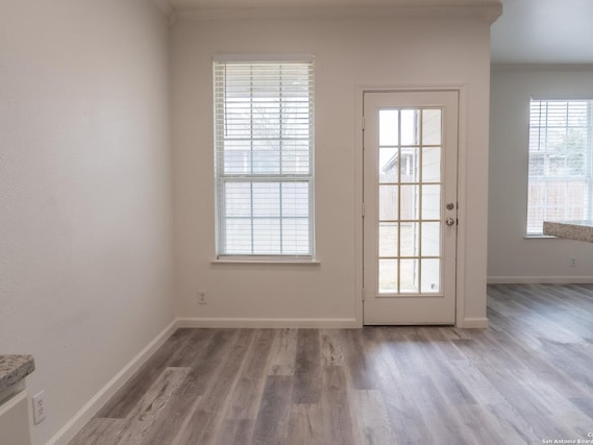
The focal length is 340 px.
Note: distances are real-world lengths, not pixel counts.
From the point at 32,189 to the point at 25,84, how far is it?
1.41 feet

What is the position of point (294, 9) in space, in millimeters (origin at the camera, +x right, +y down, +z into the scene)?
(-16, -1788, 2901)

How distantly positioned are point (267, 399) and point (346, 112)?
228 cm

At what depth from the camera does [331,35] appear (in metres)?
2.94

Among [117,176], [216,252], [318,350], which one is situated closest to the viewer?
[117,176]

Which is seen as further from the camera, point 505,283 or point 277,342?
point 505,283

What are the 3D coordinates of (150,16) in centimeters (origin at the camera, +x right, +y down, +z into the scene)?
(-110, -156, 261)

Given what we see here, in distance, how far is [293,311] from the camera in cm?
308

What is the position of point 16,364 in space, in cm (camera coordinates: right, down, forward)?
(-56, 28, 69)

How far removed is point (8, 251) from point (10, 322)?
0.28 meters

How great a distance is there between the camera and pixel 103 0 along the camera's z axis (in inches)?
78.3

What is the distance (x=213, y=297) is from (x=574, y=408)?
259 cm

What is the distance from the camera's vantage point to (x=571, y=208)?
174 inches

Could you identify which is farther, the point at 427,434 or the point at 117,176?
the point at 117,176

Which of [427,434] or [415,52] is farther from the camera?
[415,52]

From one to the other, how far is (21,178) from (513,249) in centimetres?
506

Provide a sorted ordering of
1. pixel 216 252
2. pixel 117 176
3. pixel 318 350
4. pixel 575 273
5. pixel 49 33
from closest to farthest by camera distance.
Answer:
1. pixel 49 33
2. pixel 117 176
3. pixel 318 350
4. pixel 216 252
5. pixel 575 273

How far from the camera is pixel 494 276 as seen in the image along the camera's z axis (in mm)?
4561

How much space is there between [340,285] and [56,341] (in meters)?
2.08

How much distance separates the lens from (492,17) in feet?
9.43

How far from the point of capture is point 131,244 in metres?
2.30

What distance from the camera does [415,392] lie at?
6.72 feet

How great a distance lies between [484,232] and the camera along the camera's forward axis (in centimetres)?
299
